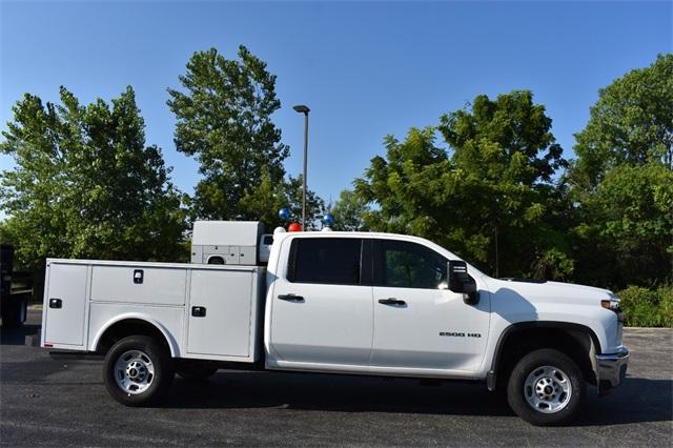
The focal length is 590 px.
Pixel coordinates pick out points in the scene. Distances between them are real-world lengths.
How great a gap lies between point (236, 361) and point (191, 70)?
25.5 metres

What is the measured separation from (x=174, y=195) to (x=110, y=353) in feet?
65.3

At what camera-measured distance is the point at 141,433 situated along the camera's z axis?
18.2ft

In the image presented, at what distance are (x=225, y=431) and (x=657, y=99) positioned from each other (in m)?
37.7

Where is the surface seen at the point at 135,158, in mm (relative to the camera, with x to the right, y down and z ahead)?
(-8062, -2631, 23422)

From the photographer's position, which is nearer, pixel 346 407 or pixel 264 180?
pixel 346 407

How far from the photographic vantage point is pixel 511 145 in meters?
23.9

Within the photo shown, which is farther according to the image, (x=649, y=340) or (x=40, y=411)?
(x=649, y=340)

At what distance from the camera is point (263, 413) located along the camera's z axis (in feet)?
21.0

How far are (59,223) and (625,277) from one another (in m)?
23.3

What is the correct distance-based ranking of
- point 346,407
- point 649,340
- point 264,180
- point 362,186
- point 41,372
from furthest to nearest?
point 264,180
point 362,186
point 649,340
point 41,372
point 346,407

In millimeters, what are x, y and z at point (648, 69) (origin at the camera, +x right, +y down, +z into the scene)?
(19153, -9464, 35938)

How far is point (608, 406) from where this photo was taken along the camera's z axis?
694 centimetres

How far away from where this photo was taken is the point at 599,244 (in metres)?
24.5

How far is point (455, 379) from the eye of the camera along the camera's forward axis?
614 cm

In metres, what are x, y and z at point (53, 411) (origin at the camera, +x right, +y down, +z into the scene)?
(-3.07, 2.04, 6.35)

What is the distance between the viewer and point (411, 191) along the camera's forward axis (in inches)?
719

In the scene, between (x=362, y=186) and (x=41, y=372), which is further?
(x=362, y=186)

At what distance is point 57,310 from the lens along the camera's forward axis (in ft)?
21.9

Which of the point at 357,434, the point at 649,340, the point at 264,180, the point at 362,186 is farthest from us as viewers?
the point at 264,180

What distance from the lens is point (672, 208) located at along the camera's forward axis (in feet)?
75.7

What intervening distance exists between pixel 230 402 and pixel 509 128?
19.3 m

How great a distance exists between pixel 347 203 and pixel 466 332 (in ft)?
163
